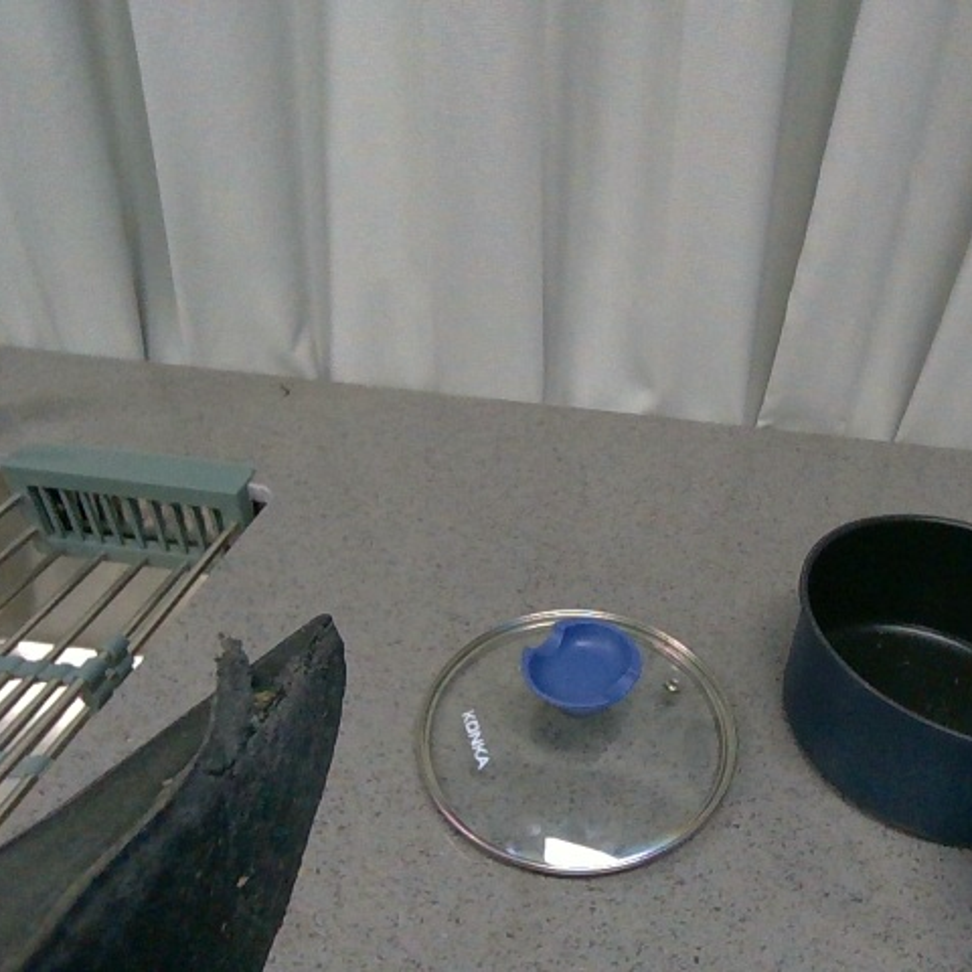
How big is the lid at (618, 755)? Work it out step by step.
True span ≈ 16.6 cm
Opposite edges: (427, 701), (725, 786)
Span in the image = √((725 − 427)² + (786 − 701)²) = 310 px
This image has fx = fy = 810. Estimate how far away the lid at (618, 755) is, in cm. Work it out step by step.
Depth = focal length × true span ÷ span in the image = 810 × 16.6 ÷ 310 = 43.4 cm
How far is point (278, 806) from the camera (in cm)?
8.1
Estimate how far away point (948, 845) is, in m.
0.390
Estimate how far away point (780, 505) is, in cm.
63.5
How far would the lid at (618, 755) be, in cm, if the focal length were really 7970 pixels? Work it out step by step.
Depth = focal length × true span ÷ span in the image = 7970 × 16.6 ÷ 310 = 426.8 cm
